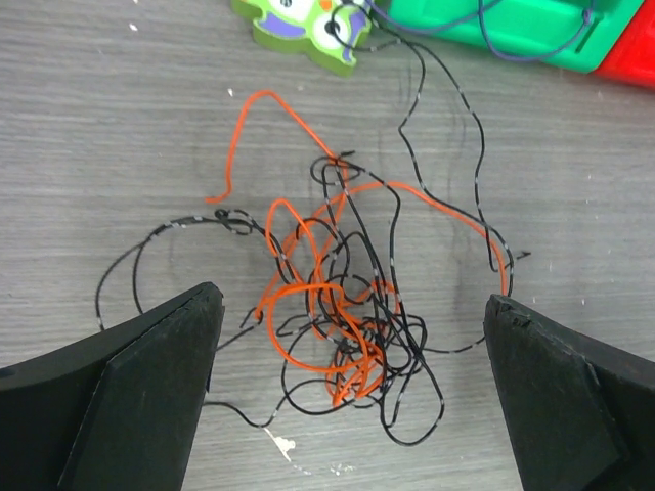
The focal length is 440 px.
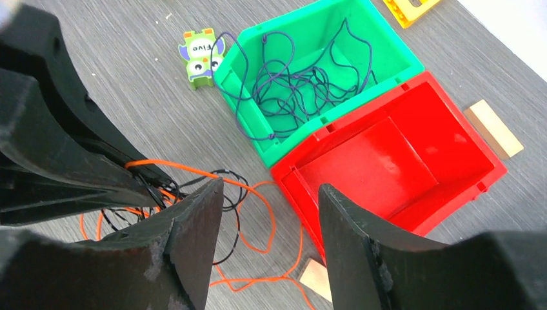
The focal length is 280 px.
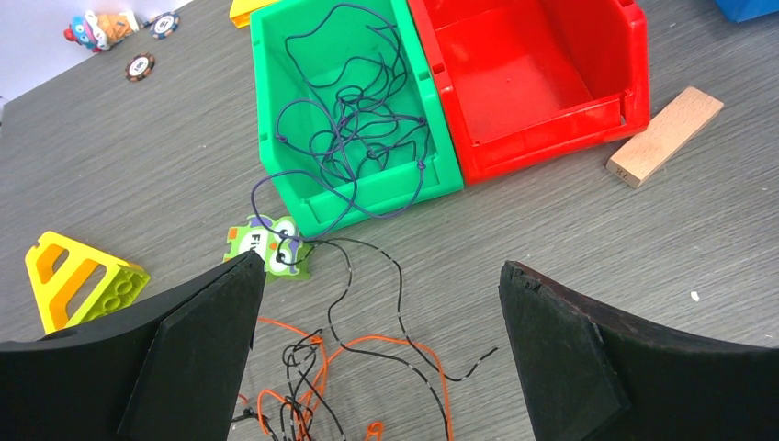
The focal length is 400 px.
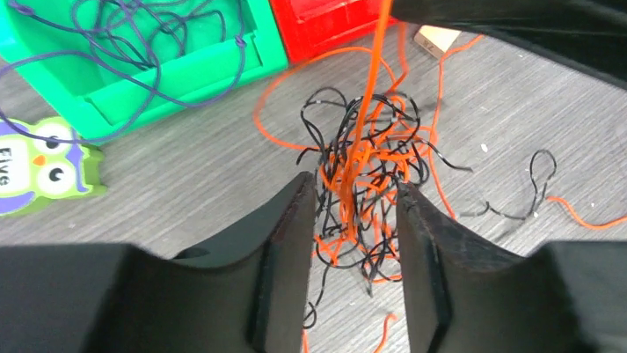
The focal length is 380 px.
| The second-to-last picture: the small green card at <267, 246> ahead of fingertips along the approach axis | 4 inches |
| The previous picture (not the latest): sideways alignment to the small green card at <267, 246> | left by 4 inches |
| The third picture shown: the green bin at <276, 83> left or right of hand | left |
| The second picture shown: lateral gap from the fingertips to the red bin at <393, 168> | right by 6 inches |
